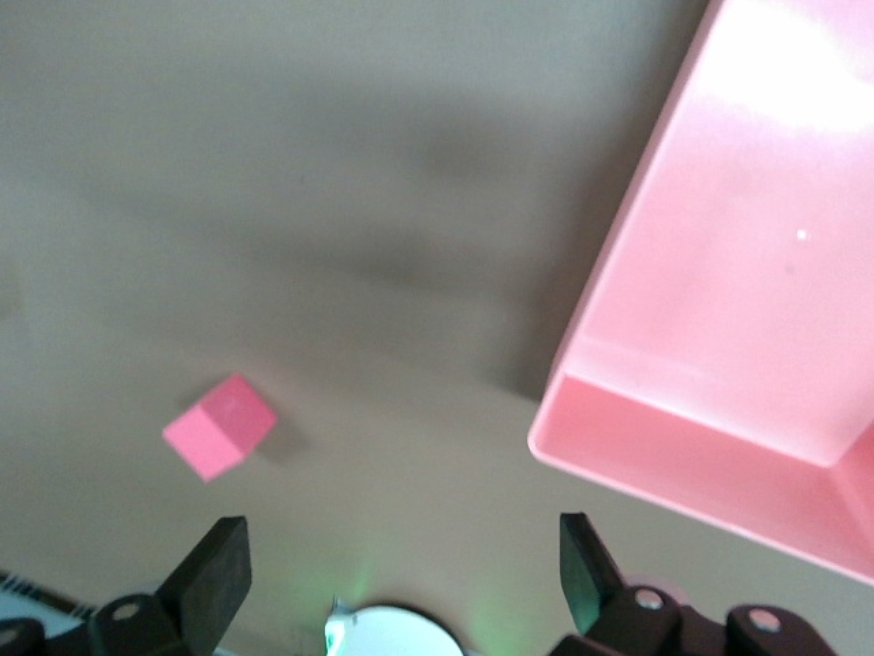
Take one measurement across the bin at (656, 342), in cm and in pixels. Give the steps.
Real size ≈ 27.8 cm
Edges: (700, 29), (700, 518)
Apparent size = 518 - 29 = 489 px
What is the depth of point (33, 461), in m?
0.65
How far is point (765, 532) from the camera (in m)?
0.32
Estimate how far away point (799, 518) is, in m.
0.34
